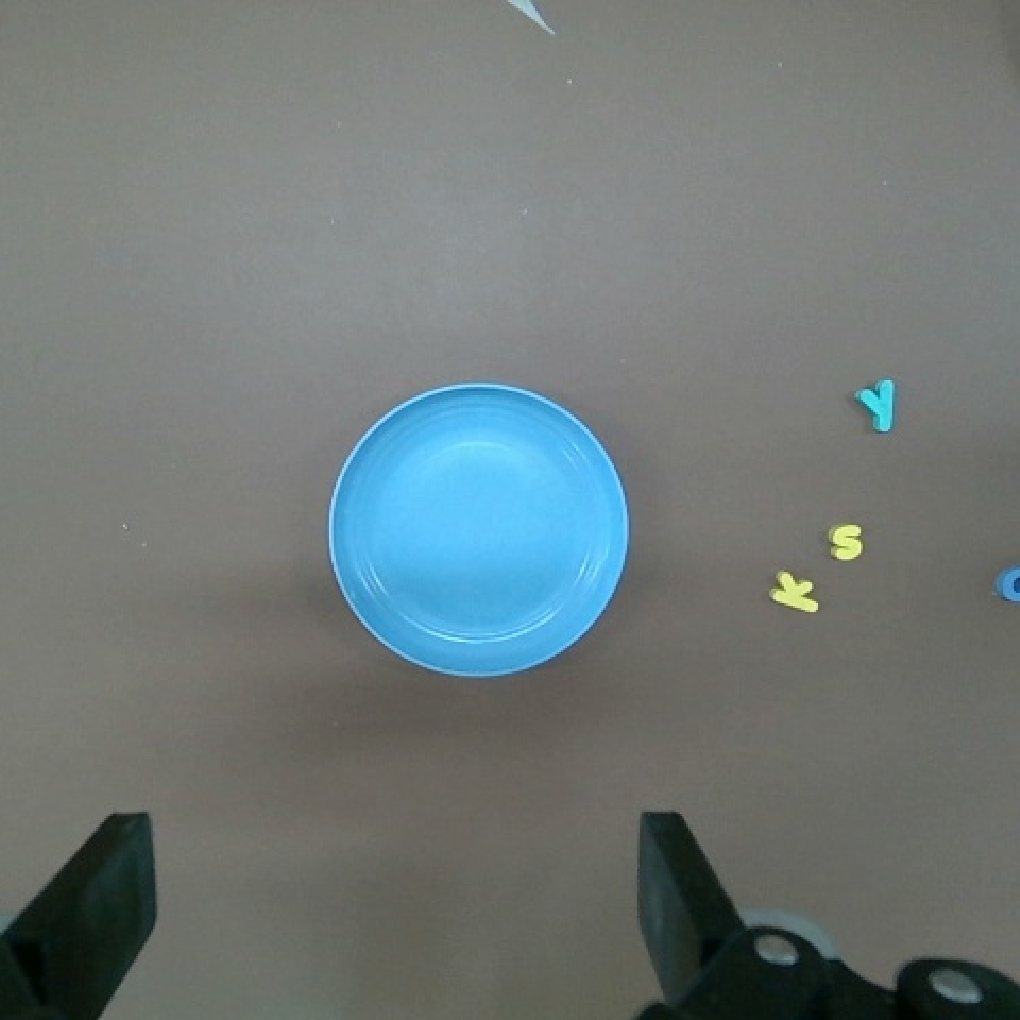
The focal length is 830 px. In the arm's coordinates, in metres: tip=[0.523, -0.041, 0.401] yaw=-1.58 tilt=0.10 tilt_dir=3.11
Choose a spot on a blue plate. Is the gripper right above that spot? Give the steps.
Blue plate: pixel (479, 530)
Spot straight below the gripper: (436, 500)
Gap right in the picture ≈ 0.028 m
Gap up in the picture ≈ -0.021 m
Picture right, in the arm's axes = (cos(yaw), sin(yaw)) = (cos(-1.58), sin(-1.58)) = (-0.009, -1.000)
Picture up, in the arm's axes = (-sin(yaw), cos(yaw)) = (1.000, -0.009)
Move = gap right × picture right + gap up × picture up = 0.028 × (-0.009, -1.000) + (-0.021) × (1.000, -0.009) = (-0.021, -0.028) m
Target = tip + move = (0.523, -0.041) + (-0.021, -0.028) = (0.502, -0.069) m
Length of the move = √((-0.021)² + (-0.028)²) = 0.035 m
Lined up (within 0.02 m)? 0.035 ≥ 0.02, so no
